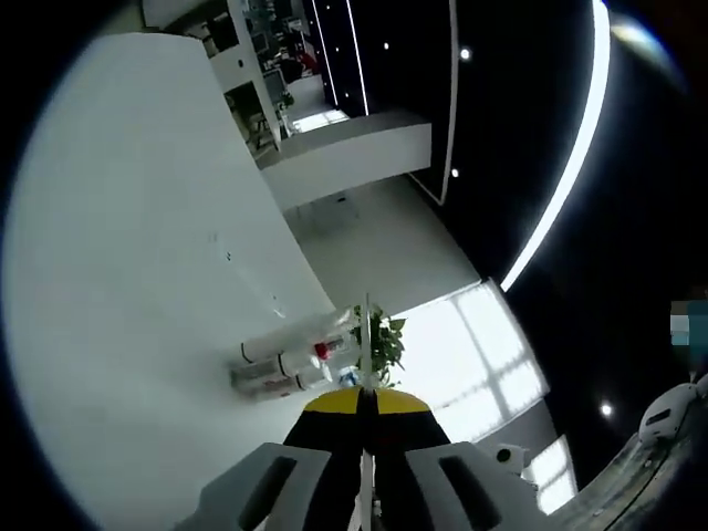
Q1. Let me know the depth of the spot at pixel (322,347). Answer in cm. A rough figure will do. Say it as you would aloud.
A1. Thirty-one centimetres

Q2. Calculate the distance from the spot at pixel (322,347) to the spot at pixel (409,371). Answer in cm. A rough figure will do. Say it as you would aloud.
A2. Two hundred thirty centimetres

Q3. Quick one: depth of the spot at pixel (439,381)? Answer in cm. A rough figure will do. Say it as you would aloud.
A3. Two hundred twenty-five centimetres

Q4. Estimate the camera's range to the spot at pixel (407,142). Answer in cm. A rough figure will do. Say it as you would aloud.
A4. Two hundred forty-five centimetres

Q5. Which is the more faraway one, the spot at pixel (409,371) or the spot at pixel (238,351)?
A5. The spot at pixel (409,371)

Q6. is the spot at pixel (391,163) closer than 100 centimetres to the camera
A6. No

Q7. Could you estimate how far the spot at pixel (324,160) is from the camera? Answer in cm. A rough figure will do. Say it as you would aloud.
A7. Two hundred thirty-seven centimetres

